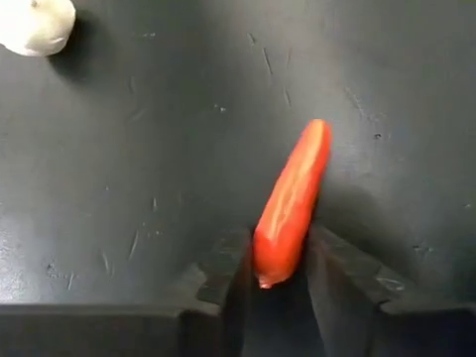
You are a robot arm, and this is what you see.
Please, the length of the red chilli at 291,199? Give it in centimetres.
5.6
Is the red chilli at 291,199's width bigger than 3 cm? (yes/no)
no
